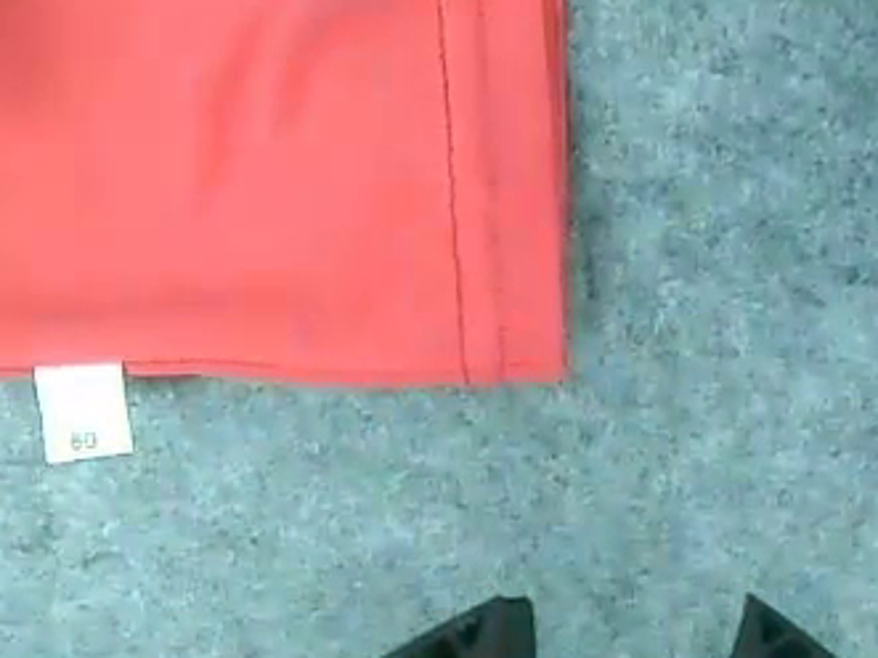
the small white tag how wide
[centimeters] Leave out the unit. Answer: 1.6
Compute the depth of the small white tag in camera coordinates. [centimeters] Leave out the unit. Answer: 21.9
